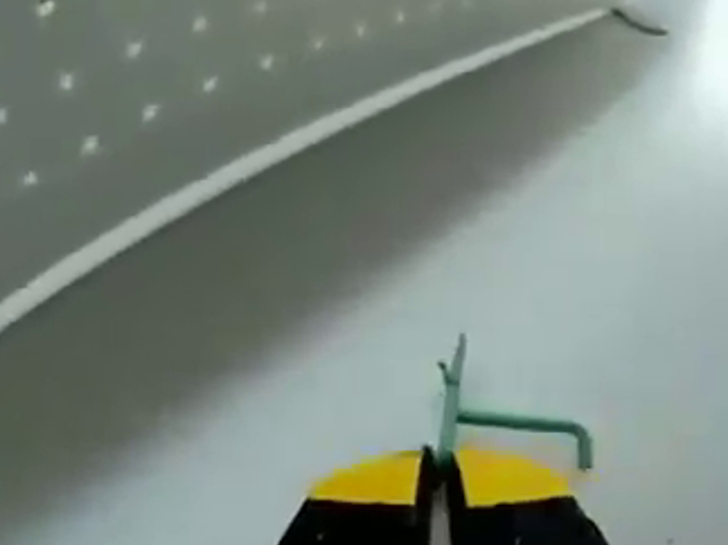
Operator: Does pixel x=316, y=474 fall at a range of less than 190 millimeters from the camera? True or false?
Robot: True
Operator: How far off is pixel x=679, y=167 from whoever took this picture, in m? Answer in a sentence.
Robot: Seen from the camera, pixel x=679, y=167 lies at a depth of 0.209 meters.
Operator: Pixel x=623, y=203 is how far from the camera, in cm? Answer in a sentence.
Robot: Pixel x=623, y=203 is at a depth of 19.2 centimeters.
